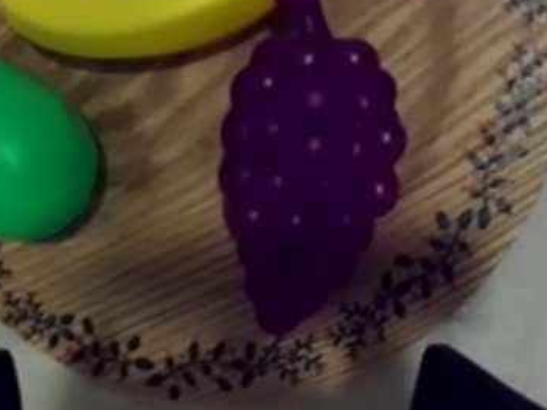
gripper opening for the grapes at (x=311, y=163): 64 mm
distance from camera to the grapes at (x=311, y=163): 206 mm
